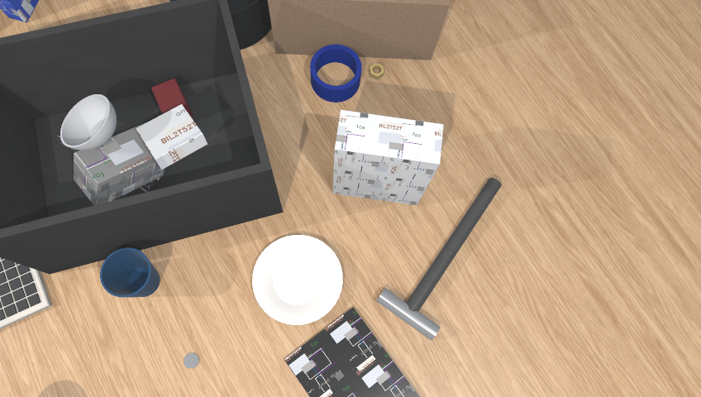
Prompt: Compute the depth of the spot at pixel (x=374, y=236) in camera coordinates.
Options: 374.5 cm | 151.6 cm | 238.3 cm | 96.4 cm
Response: 96.4 cm

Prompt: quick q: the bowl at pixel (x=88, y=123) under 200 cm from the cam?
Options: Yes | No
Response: Yes

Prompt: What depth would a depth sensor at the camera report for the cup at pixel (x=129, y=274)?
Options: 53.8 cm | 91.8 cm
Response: 91.8 cm

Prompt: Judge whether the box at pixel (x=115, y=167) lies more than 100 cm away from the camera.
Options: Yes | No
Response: No

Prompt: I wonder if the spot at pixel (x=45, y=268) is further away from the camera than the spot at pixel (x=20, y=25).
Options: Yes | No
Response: No

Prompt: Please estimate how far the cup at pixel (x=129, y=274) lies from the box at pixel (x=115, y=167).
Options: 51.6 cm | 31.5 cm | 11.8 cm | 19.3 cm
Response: 19.3 cm

